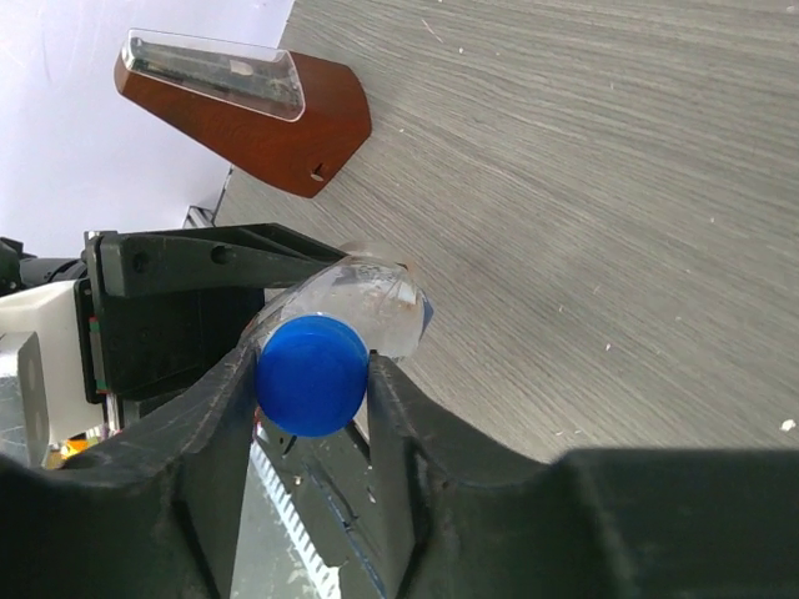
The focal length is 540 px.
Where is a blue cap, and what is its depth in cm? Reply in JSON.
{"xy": [315, 355], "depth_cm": 13.7}
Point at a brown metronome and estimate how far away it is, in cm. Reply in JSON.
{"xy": [267, 102], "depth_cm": 43.2}
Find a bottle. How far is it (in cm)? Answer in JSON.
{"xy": [381, 300], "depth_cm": 20.7}
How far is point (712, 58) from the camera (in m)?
0.261
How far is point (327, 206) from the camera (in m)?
0.510
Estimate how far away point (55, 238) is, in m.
0.713
